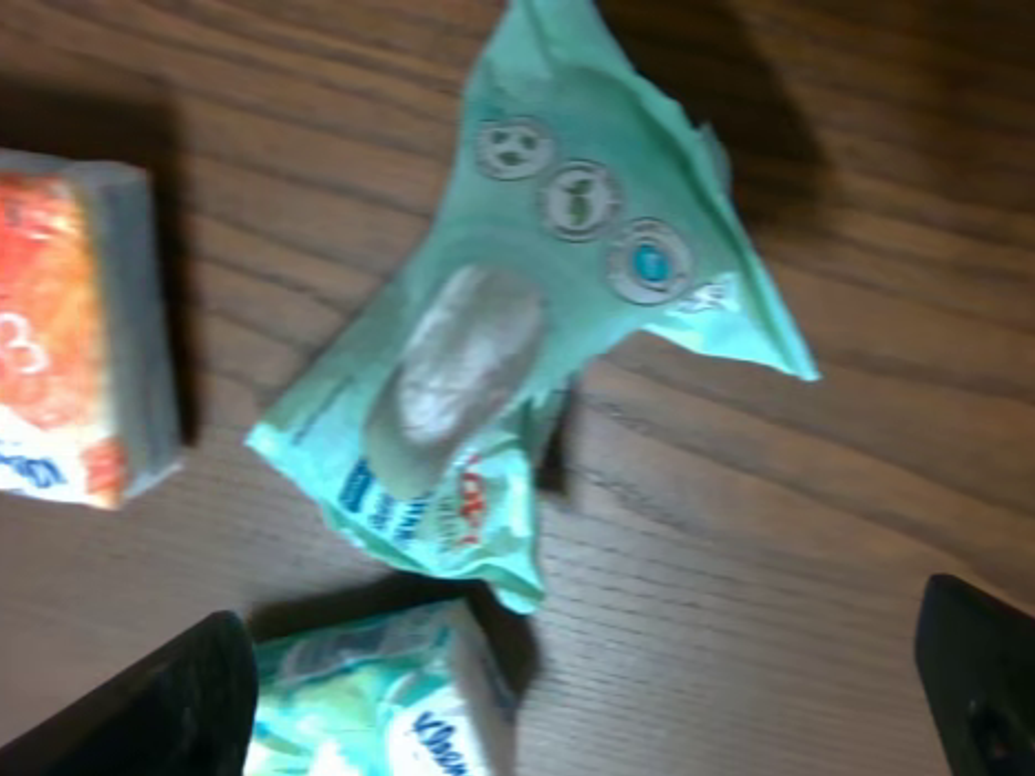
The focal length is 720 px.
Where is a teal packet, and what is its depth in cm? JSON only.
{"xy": [587, 246], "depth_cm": 11.5}
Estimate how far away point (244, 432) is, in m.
0.18
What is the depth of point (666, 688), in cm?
19.5
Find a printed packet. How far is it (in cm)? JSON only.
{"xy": [7, 233], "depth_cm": 13.5}
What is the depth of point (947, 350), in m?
0.15
